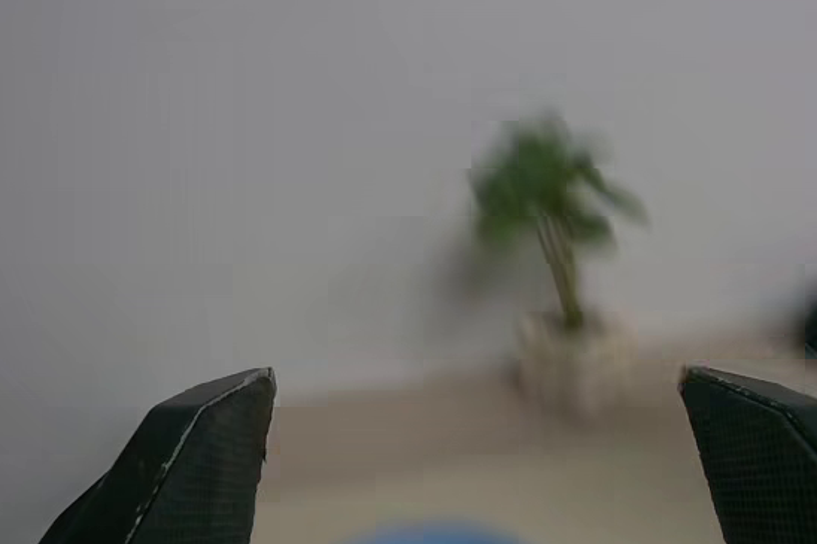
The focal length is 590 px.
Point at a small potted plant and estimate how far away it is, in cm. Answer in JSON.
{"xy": [540, 187], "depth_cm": 52.2}
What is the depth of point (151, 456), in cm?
6.7
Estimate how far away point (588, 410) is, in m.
0.560
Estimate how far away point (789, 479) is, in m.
0.073
